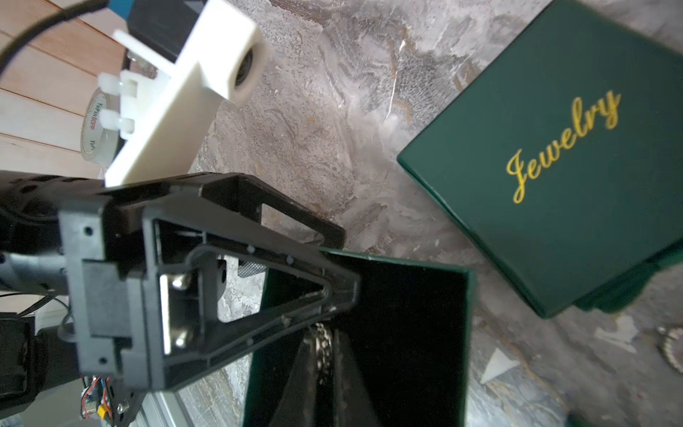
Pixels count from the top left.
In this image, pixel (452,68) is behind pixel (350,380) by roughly 72 millimetres.
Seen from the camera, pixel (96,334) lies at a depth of 78 millimetres.
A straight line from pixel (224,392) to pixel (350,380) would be 195 millimetres long.
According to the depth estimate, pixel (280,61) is 215 millimetres from the camera.
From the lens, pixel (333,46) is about 188 millimetres away.
